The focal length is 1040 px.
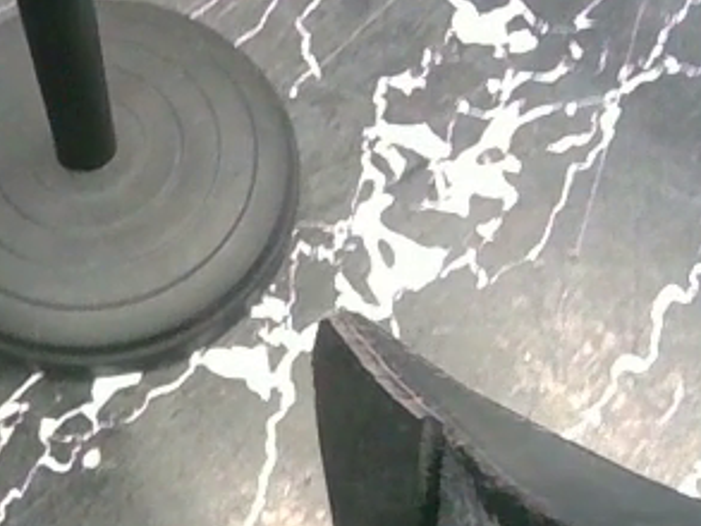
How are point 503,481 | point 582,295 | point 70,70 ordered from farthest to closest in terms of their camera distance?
point 582,295 > point 70,70 > point 503,481

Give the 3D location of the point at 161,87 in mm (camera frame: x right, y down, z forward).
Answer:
(-52, -48, 278)

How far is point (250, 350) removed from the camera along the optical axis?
27.0 cm

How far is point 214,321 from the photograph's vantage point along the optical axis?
261 millimetres

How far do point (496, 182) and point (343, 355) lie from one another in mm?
173

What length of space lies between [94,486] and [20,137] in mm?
94

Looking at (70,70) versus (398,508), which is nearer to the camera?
(398,508)

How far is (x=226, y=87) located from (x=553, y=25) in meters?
0.105

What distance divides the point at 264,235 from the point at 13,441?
82mm

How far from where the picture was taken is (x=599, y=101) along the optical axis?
31.4 cm

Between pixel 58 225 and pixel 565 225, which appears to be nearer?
pixel 58 225

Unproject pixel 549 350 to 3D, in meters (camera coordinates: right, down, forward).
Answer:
(0.048, 0.022, 0.280)

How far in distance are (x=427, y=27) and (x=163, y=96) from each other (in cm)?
8.8

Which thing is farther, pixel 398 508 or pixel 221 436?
pixel 221 436

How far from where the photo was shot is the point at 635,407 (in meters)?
0.277

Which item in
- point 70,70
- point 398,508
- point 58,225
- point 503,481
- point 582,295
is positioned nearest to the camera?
point 503,481

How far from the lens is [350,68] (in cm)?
30.9

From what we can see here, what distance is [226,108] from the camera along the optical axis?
0.908ft

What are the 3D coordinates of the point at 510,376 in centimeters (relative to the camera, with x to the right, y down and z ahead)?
(3.9, 2.8, 27.6)

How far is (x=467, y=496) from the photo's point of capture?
0.292ft

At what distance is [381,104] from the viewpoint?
30.5 centimetres

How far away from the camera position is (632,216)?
30.0 centimetres

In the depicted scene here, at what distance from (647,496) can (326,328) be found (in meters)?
0.066
